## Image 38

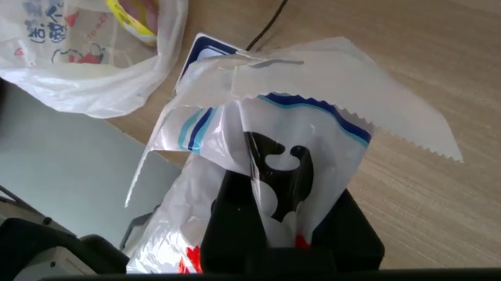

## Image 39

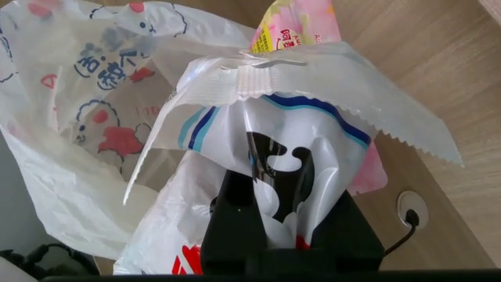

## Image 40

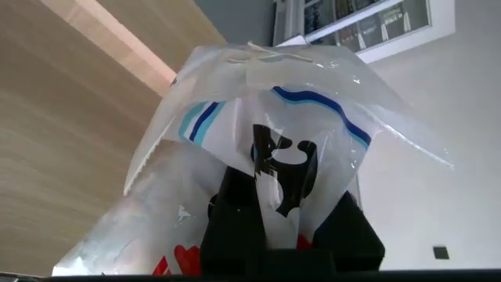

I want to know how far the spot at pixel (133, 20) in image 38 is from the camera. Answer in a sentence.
The camera is 14in from the spot at pixel (133, 20) in image 38.
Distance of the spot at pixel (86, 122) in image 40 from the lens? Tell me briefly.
23in from the camera.
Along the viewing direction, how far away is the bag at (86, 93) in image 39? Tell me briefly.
About 11in from the camera.
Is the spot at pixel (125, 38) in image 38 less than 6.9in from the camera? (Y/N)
N
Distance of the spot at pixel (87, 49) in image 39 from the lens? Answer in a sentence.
I'd say 11in.
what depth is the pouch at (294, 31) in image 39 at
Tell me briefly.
8in from the camera.
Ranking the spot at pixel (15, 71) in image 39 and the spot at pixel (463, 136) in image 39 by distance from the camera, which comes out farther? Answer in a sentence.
My answer is the spot at pixel (463, 136) in image 39.
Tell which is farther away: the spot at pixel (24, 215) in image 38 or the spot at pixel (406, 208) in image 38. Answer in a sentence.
The spot at pixel (24, 215) in image 38 sits farther back.
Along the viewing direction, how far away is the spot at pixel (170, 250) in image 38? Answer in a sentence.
It's roughly 4in from the lens.
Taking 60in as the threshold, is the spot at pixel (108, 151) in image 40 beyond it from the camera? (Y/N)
N
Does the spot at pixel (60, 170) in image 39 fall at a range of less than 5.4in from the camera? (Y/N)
N
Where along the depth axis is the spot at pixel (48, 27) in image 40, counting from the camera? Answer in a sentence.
That's 22in.
